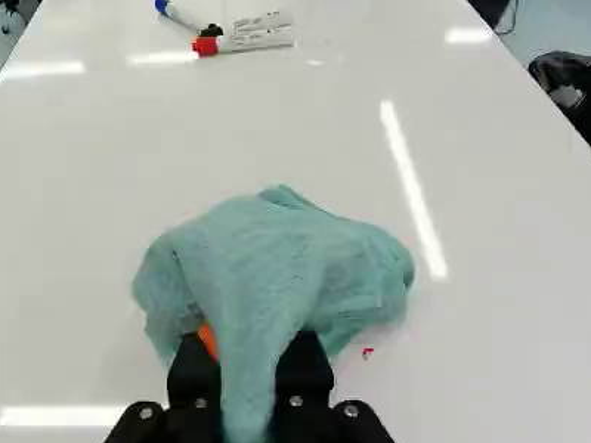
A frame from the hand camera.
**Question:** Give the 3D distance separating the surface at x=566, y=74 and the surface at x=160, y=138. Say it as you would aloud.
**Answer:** one thousand two hundred forty-five millimetres

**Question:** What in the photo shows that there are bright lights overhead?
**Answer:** Bright streaks reflected on the glossy surface

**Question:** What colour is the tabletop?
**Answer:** The tabletop is white.

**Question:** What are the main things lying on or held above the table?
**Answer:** A cloth and some markers

